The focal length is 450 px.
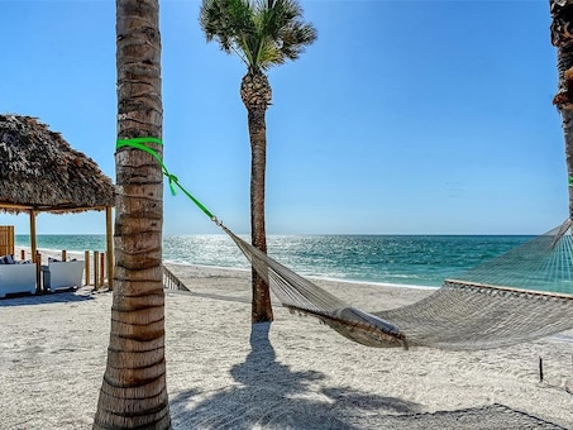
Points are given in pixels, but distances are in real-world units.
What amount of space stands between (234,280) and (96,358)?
277 inches

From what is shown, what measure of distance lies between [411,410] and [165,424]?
162 centimetres

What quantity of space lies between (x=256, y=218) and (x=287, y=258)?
24.6 m

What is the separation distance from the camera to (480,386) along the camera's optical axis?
3365mm

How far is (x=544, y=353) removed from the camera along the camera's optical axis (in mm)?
4383

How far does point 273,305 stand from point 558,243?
3742 millimetres

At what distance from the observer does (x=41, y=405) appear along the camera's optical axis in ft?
8.39

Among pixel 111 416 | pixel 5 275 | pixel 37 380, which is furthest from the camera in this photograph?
pixel 5 275

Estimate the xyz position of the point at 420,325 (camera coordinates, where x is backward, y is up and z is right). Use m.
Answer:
(-3.18, -0.76, 0.91)

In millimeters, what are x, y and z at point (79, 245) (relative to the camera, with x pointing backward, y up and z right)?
(-46976, -3376, -22570)

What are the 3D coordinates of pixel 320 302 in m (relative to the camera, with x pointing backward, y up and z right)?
(-2.86, -0.55, 0.21)

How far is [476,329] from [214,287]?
6.72 meters

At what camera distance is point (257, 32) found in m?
5.31

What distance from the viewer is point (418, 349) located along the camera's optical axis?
4.37 meters

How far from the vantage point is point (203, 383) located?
309 centimetres

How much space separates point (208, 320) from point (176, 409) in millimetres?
2809

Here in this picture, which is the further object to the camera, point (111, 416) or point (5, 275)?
point (5, 275)

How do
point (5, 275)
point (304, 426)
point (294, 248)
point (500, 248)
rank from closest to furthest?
point (304, 426)
point (5, 275)
point (500, 248)
point (294, 248)

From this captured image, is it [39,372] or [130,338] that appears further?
[39,372]

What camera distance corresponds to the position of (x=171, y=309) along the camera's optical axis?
603cm

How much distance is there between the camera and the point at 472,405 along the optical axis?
9.66ft

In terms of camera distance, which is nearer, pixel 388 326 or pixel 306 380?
pixel 388 326

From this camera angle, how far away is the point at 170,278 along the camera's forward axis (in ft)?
27.0
